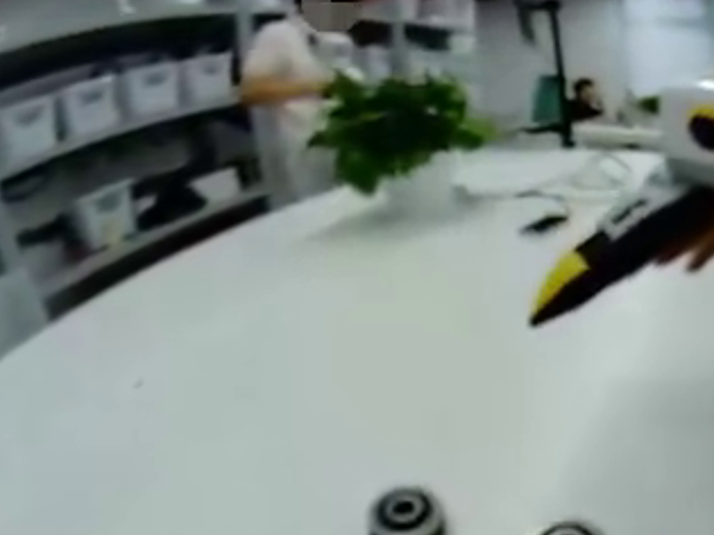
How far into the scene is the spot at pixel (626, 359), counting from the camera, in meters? ~0.348 m
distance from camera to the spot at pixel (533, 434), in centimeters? ~28.9 cm
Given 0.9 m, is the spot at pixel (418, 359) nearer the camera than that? Yes
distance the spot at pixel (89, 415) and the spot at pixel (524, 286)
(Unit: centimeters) ~51.3 cm
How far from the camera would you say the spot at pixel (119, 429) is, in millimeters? ~420 mm
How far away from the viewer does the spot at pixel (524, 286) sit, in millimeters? ~526 mm
